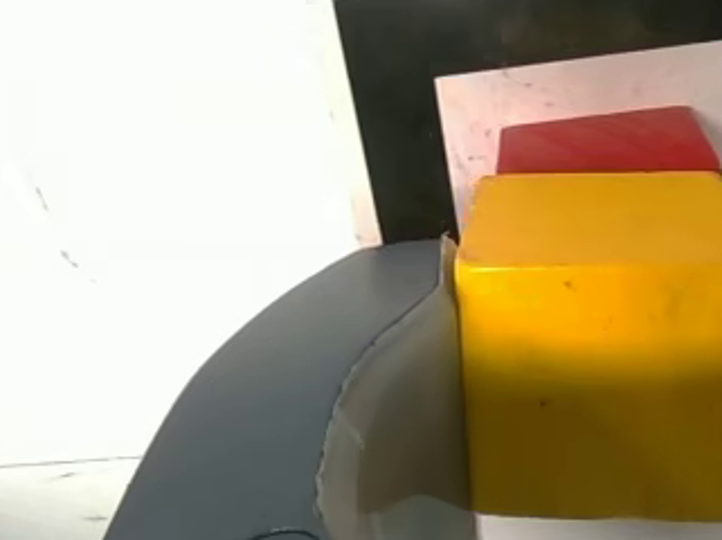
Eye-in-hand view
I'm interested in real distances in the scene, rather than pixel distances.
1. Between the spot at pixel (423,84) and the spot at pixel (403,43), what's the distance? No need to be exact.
1 centimetre
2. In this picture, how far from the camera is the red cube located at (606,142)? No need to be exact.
17 centimetres
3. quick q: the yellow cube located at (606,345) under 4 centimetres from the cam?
no
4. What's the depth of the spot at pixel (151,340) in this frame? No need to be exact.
23 centimetres
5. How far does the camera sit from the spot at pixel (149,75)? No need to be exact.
20 centimetres
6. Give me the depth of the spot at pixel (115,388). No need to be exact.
24 centimetres
